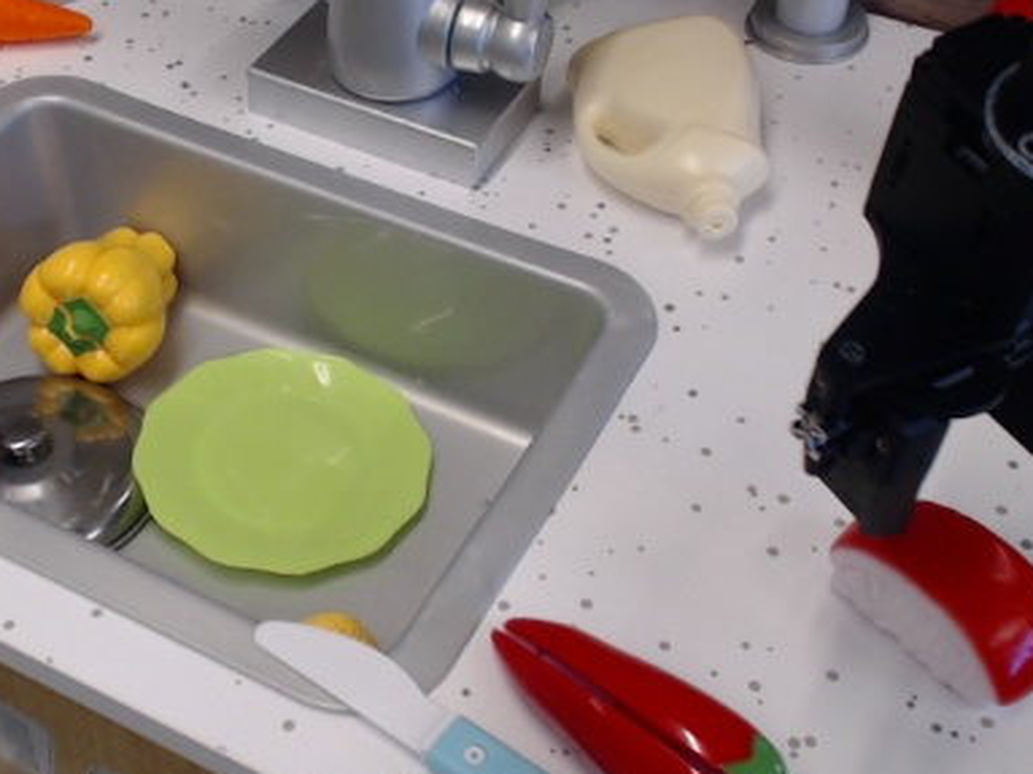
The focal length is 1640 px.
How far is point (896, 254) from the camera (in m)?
0.350
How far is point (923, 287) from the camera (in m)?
0.345
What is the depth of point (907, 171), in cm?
34.5
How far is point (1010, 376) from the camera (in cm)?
40.0
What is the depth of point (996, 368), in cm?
36.2
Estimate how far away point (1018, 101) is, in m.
0.314
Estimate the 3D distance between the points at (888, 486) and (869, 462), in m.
0.007
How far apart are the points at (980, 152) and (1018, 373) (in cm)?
9.3
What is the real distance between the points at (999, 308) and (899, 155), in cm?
3.8
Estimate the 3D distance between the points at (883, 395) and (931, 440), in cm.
1.7
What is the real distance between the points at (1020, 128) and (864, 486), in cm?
8.9
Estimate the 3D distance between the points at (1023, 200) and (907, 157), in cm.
3.2
